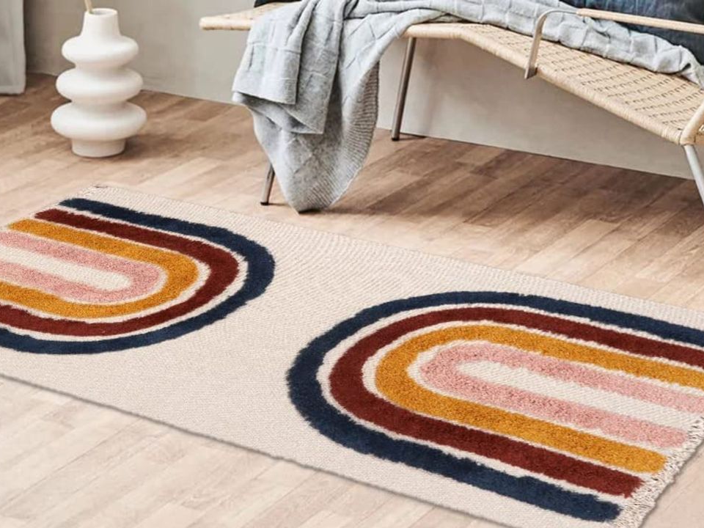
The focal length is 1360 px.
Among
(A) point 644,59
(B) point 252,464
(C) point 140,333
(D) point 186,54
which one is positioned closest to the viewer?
(B) point 252,464

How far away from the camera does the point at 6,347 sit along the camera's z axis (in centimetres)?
234

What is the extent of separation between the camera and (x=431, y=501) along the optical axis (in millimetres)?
1905

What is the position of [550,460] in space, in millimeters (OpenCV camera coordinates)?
(293, 289, 2008)

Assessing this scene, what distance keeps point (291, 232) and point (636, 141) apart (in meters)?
0.93

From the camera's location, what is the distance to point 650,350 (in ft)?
7.74

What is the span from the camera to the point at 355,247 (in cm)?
280

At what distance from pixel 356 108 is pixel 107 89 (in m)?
0.69

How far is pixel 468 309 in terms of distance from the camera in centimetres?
251

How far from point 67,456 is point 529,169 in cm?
162

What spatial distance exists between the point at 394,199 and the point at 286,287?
22.7 inches

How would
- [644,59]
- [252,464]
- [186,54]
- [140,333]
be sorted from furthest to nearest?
1. [186,54]
2. [644,59]
3. [140,333]
4. [252,464]

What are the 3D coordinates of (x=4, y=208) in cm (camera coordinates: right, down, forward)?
(-77, -12, 300)

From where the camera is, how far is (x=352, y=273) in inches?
105

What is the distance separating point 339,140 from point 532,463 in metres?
1.16

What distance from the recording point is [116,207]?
3.00m

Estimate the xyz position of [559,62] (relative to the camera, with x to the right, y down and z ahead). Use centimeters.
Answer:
(42, -41, 277)

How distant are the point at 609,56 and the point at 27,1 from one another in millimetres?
1852

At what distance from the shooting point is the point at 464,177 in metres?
3.24

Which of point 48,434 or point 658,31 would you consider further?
point 658,31

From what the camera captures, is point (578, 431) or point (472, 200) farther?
point (472, 200)

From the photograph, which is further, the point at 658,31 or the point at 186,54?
the point at 186,54

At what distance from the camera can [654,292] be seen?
103 inches
